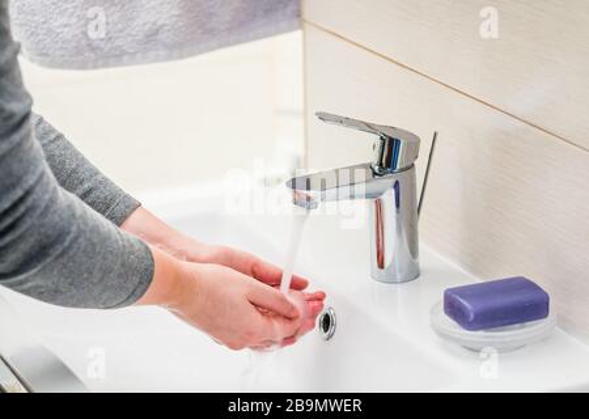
### Looking at this photo, what's the depth of point (241, 300)?
a: 148cm b: 234cm
a

### Please give distance of the clear soap dish seen at (491, 334) from the faucet spout seen at (378, 197).
a: 20cm b: 64cm c: 35cm
a

### Quick one: depth of the faucet spout?
a: 91cm b: 157cm c: 271cm d: 53cm
b

### Distance from point (312, 299) to point (458, 33)?
a: 83cm b: 29cm c: 49cm
b

### Where along the depth axis is point (464, 75), counting from the camera?
a: 155cm b: 303cm
a

### I want to know how far the clear soap dish is from the camera.
a: 244cm b: 145cm
b

